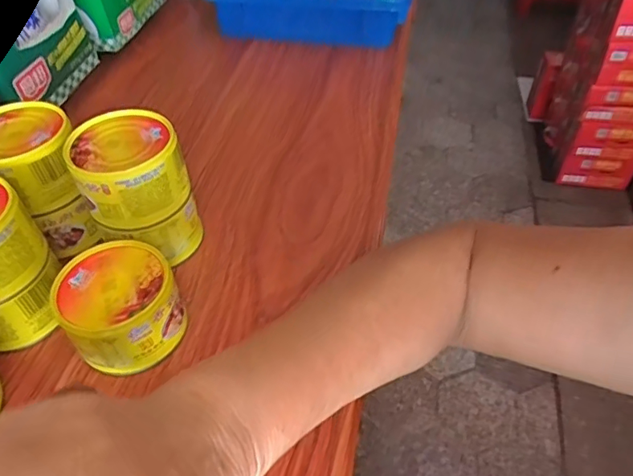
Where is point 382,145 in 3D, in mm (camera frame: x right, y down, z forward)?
(64, -89, 492)

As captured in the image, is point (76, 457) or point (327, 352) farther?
point (327, 352)

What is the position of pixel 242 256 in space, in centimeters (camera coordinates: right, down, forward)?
(-5.8, 1.4, 40.3)

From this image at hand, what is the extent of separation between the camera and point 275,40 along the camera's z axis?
654mm

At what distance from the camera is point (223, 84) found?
23.27 inches

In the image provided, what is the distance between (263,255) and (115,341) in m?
0.13

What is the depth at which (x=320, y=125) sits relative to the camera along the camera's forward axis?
1.749 feet

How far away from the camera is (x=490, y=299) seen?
31.1cm

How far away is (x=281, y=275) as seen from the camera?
1.259ft

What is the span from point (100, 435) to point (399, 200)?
150.7cm

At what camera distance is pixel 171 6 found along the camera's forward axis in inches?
30.42

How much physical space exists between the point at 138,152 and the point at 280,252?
12.9 cm

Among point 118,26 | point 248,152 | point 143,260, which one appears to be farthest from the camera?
point 118,26

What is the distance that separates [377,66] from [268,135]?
0.593 ft

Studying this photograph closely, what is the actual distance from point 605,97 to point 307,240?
1.30 meters

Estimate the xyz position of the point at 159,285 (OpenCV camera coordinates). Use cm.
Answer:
(-9.9, 3.0, 32.1)

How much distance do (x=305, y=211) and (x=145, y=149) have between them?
0.477 feet

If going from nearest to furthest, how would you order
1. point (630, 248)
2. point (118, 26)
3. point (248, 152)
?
1. point (630, 248)
2. point (248, 152)
3. point (118, 26)

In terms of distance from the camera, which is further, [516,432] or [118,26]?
[516,432]

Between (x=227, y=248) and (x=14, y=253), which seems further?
(x=227, y=248)

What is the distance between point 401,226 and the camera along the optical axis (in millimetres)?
1537

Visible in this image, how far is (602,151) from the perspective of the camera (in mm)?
1540

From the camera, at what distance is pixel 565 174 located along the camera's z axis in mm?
1625
